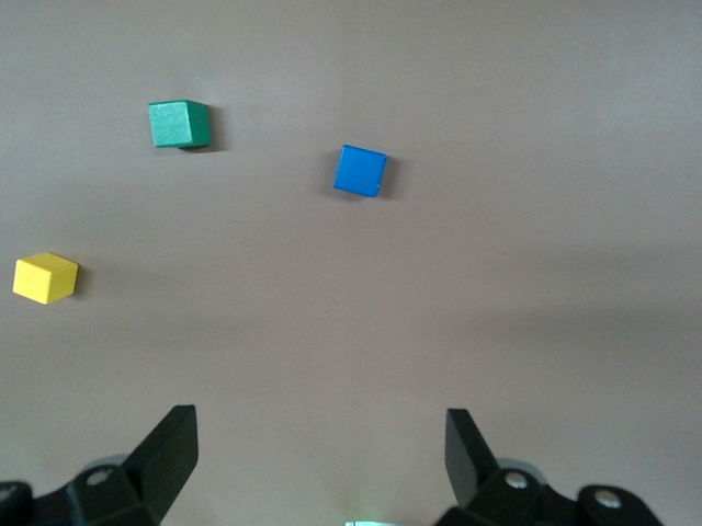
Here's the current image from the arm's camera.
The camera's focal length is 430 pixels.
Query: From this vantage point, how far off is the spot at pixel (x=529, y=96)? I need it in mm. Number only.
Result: 482
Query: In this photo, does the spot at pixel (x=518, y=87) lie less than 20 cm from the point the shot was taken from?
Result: No
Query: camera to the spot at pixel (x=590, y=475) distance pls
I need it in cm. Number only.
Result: 58.6
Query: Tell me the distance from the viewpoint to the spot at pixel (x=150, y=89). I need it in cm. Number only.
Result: 53.1
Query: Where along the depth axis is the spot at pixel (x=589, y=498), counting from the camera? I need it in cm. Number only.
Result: 9.7
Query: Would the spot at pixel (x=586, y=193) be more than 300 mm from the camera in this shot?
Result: Yes
